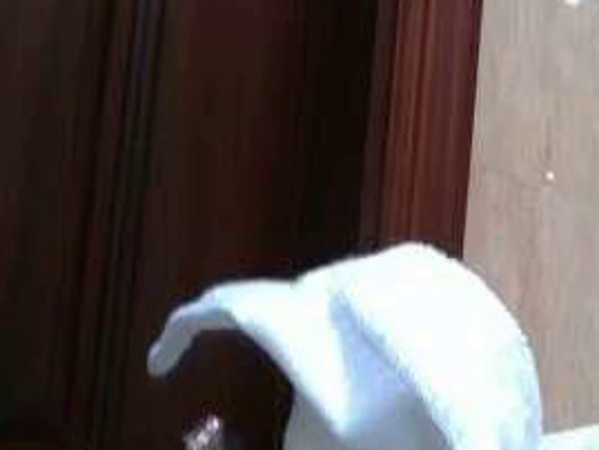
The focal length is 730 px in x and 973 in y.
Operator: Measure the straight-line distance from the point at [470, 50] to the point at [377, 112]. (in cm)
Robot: 8.0 cm.
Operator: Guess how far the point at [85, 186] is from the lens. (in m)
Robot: 0.555 m.
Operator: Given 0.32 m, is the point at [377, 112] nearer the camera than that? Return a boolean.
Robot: False
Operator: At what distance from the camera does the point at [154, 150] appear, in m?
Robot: 0.573 m.
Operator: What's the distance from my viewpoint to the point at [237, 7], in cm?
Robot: 60.2 cm.
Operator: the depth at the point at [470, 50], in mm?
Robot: 539 mm.
